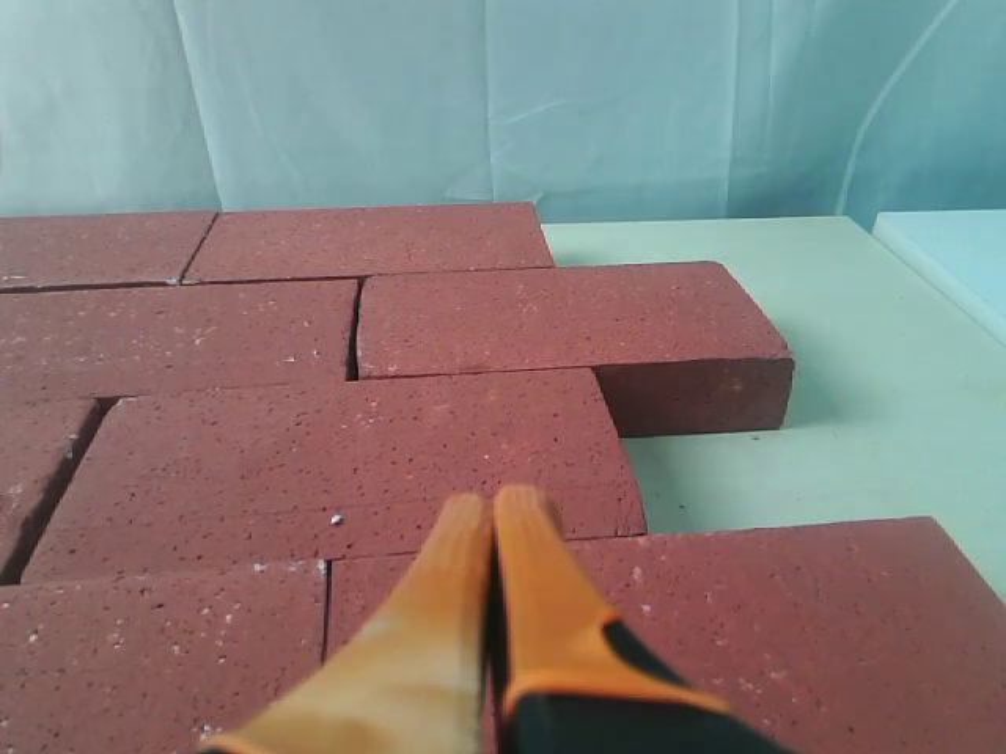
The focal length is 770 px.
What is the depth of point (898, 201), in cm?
72.4
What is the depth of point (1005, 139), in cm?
69.7
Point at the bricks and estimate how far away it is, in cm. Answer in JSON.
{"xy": [346, 448], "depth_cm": 35.0}
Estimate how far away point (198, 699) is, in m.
0.244
